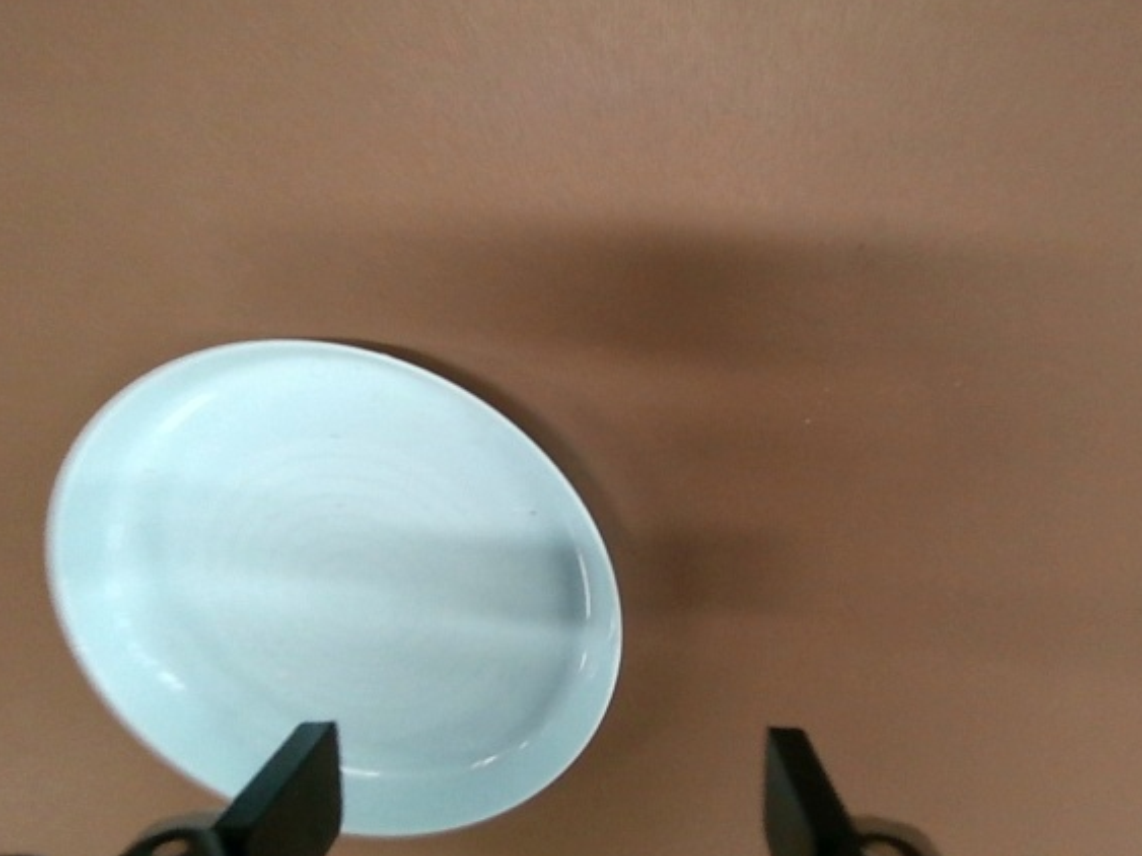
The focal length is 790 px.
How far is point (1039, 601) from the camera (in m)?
0.26
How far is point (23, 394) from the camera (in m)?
0.26
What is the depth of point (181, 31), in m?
0.21
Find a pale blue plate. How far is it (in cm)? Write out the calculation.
Location: (333, 579)
Edge pixels: (52, 499), (617, 669)
Span in the image = √((617 − 52)² + (669 − 499)²) = 590 px
Actual span ≈ 19.1 cm
Depth = focal length × actual span ÷ span in the image = 790 × 19.1 ÷ 590 = 25.6 cm
